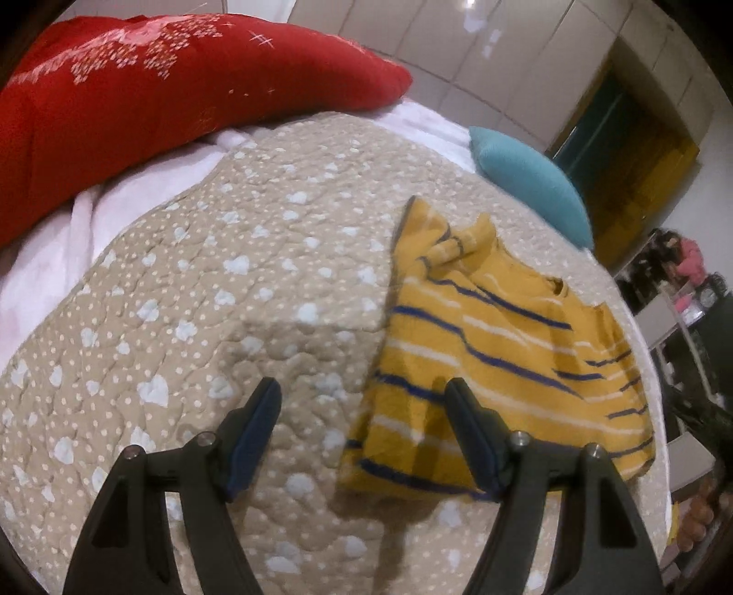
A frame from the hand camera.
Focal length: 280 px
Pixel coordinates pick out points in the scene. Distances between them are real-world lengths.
Length of the straight line joining point (457, 375) and point (490, 469)? Answer in a sentence.
I'd say 80 mm.
Point (490, 469) — depth? Tell me briefly.
Looks like 65 mm.
Find which of point (454, 245) and point (364, 141) lies farther from the camera. Tell me briefly.
Point (364, 141), I'd say.
